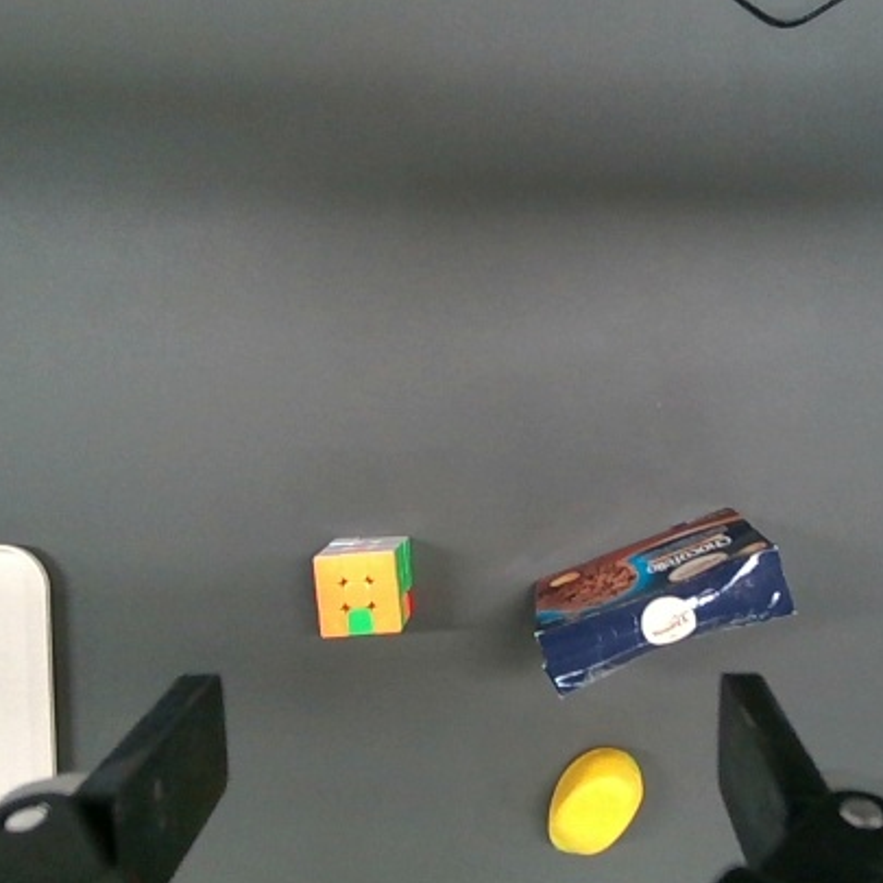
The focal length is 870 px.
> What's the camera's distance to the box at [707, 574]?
approx. 539 millimetres
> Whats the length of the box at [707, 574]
approx. 157 millimetres
